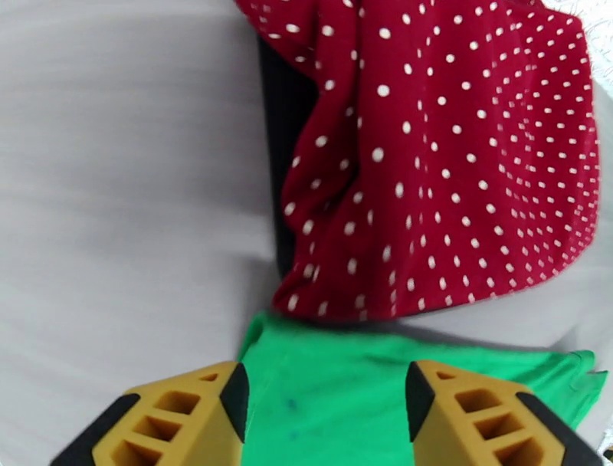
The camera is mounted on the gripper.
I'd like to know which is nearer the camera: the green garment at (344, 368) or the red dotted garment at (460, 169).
the red dotted garment
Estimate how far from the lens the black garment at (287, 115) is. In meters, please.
0.142m
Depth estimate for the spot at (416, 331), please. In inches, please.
6.8in
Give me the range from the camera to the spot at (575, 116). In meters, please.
0.134m
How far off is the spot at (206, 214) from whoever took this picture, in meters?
0.138m
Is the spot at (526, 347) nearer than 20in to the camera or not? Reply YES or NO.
YES
